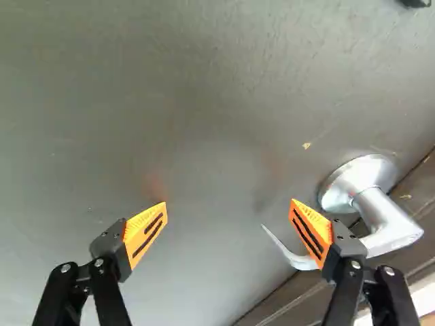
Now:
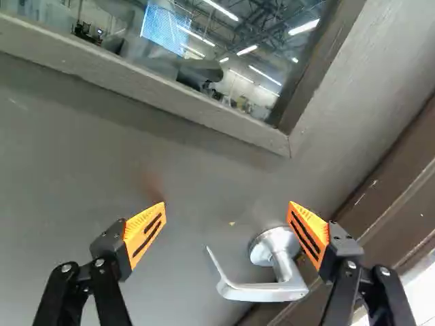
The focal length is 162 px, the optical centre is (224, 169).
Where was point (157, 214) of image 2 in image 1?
on the gripper
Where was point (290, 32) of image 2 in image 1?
out of view
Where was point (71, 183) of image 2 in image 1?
[86, 61]
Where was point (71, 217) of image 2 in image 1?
[94, 125]
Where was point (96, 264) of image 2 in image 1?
on the gripper
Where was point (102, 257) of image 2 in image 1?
on the gripper
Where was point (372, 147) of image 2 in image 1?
out of view
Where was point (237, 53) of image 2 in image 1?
out of view
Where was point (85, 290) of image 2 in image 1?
on the gripper
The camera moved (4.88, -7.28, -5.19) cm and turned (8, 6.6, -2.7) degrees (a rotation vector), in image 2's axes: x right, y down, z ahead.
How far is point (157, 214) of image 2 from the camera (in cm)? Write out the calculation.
In image 1: it moves with the camera, so can't triangulate
Estimated depth ≈ 16.2 cm
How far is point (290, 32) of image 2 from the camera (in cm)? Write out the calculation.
In image 1: out of view, so can't triangulate
Estimated depth ≈ 13.6 cm
